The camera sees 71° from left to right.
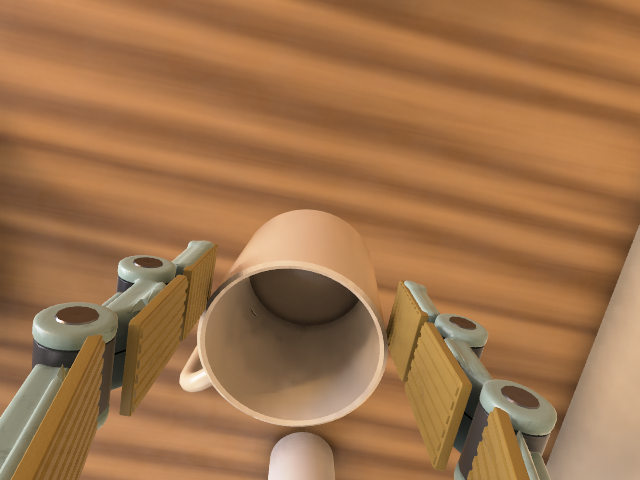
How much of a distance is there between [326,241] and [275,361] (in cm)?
9.1

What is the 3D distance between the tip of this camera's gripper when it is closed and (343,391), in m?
0.071

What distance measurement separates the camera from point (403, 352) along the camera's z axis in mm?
194

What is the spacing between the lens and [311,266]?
20.6cm

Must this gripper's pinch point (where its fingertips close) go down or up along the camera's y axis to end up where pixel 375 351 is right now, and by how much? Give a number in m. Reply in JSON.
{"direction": "down", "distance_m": 0.027}

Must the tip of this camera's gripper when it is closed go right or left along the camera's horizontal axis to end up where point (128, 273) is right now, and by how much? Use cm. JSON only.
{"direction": "left", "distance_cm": 6.2}

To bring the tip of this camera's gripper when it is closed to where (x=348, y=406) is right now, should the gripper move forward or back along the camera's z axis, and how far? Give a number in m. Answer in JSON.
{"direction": "forward", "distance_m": 0.029}

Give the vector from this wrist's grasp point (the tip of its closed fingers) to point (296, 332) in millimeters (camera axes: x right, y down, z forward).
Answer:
(-9, 34, 114)

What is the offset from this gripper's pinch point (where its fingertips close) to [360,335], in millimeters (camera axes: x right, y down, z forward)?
(33, 28, 75)

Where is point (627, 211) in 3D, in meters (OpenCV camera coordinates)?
(0.303, -0.028, 0.439)

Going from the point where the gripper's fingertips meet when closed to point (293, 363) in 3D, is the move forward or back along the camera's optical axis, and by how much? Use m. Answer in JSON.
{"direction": "forward", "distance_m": 0.081}

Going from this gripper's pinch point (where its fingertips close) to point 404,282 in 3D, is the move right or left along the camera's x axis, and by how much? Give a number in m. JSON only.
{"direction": "right", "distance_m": 0.050}

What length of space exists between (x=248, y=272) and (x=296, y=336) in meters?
0.117

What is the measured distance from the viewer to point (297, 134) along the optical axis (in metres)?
0.409

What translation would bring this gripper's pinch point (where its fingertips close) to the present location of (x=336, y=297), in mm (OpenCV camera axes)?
(20, 10, 116)

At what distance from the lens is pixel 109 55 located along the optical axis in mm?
386

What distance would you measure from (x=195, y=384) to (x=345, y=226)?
131 mm

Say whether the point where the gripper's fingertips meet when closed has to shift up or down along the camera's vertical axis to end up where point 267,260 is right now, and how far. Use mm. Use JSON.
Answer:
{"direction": "up", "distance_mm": 22}

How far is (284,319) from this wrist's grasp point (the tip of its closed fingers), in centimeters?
12.8

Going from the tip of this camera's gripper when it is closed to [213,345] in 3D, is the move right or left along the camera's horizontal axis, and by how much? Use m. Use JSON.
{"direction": "left", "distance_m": 0.049}
